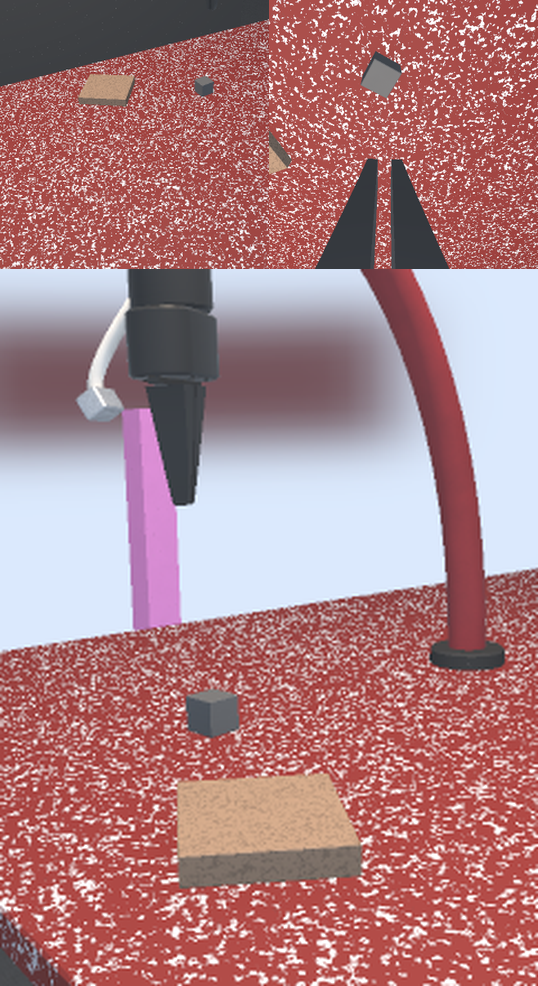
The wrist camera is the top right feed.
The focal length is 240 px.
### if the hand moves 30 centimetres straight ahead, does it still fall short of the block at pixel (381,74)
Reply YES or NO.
NO

